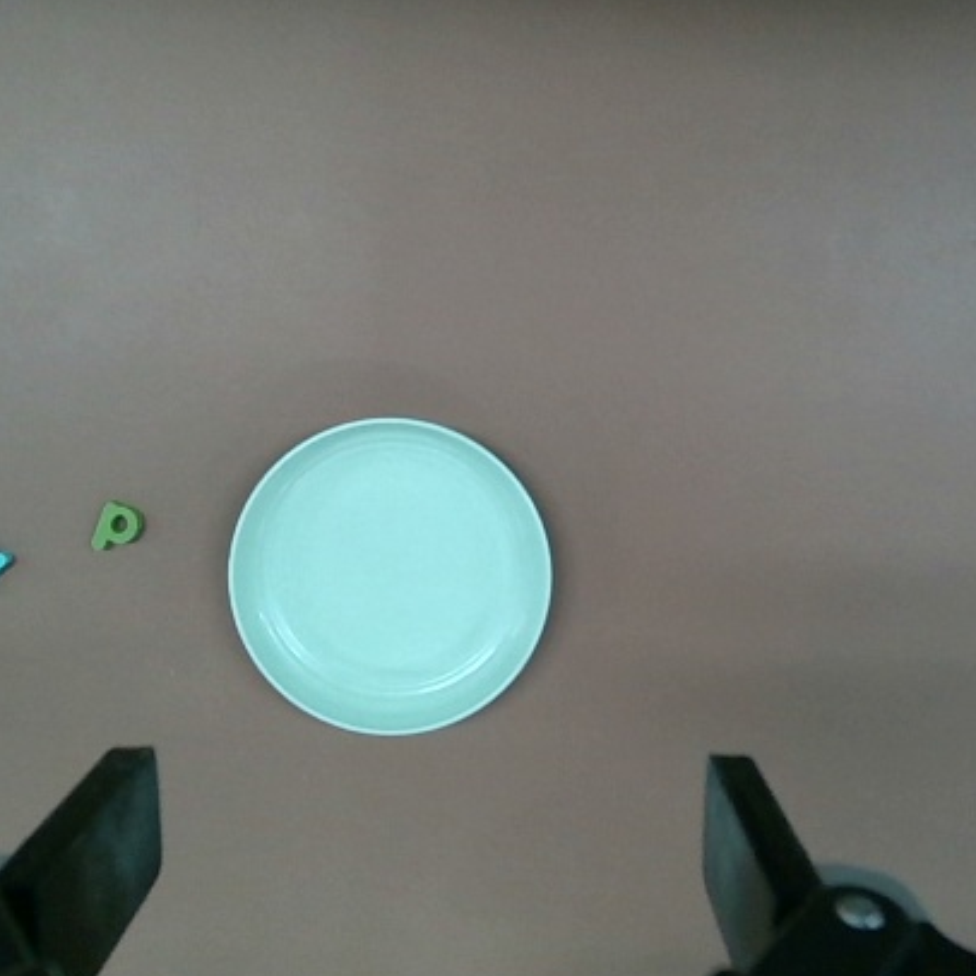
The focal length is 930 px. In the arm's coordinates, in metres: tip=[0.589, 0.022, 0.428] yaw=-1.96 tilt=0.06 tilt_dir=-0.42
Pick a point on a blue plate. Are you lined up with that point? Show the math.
Blue plate: pixel (390, 570)
Where the gripper would land: (477, 496)
Error right in the picture: about -0.056 m
Error up in the picture: about -0.048 m
Picture right, in the arm's axes = (cos(yaw), sin(yaw)) = (cos(-1.96), sin(-1.96)) = (-0.379, -0.925)
Picture up, in the arm's axes = (-sin(yaw), cos(yaw)) = (0.925, -0.379)
Move = error right * picture right + error up * picture up = -0.056 * (-0.379, -0.925) + (-0.048) * (0.925, -0.379) = (-0.023, 0.070) m
Target = tip + move = (0.589, 0.022) + (-0.023, 0.070) = (0.566, 0.092) m
Length of the move = sqrt((-0.023)^2 + 0.070^2) = 0.074 m
Lined up (within 0.02 m)? 0.074 >= 0.02, so no
